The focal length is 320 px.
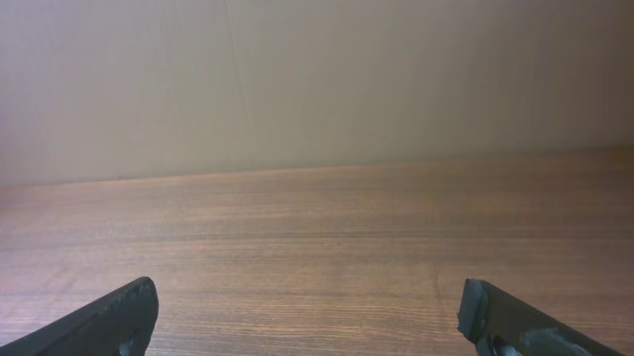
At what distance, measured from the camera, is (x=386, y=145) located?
2.063ft

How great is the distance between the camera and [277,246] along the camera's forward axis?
1.400ft

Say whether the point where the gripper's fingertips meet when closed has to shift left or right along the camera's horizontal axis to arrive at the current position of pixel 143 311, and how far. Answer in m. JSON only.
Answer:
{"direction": "left", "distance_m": 0.046}

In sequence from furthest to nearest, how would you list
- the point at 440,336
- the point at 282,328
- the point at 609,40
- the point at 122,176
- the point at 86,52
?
the point at 122,176
the point at 86,52
the point at 609,40
the point at 282,328
the point at 440,336

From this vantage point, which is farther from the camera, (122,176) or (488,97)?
(122,176)

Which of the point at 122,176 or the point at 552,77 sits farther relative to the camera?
the point at 122,176

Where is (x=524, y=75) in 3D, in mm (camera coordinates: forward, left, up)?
(547, -363, 175)

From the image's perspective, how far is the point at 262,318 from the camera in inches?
12.70

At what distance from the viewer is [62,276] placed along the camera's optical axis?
0.42m

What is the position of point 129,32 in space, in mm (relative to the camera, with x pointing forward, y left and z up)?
(580, 336, 265)

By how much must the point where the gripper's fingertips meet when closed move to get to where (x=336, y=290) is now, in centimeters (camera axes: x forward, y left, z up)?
(25.1, -2.5, -8.7)

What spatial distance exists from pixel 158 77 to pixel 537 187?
683 millimetres

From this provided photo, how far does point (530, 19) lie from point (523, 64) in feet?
0.23

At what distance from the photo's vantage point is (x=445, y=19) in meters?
0.52

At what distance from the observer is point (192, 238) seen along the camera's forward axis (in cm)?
46.8

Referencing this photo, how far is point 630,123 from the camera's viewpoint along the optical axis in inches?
22.11

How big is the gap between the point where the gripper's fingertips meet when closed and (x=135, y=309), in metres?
0.05

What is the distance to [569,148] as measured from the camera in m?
0.59

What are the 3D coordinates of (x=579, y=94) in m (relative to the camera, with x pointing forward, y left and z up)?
(0.550, -0.460, 0.144)

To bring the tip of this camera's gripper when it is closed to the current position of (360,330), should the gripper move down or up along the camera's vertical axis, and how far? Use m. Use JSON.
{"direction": "down", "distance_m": 0.108}

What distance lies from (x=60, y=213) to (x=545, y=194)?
2.703ft

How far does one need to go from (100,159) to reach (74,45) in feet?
0.77

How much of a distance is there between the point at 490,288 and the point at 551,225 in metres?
0.40

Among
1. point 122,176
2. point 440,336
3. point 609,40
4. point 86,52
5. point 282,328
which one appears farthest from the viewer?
point 122,176

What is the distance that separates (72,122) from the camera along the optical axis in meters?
0.67

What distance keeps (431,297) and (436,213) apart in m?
0.16
